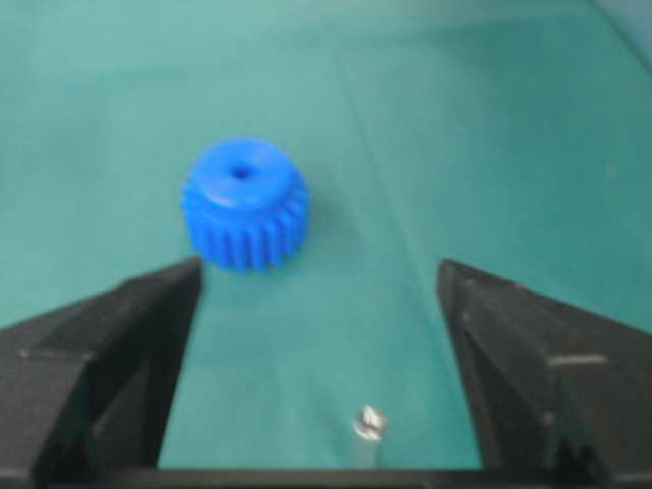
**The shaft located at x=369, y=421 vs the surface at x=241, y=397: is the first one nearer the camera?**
Yes.

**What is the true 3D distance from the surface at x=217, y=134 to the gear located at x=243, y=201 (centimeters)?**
Around 11.3 centimeters.

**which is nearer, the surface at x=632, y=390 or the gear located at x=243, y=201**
The surface at x=632, y=390.

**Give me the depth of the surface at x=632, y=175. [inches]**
Around 15.6 inches.

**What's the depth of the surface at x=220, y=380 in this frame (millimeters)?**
Around 306 millimeters.

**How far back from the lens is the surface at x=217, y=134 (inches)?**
Around 16.4 inches.

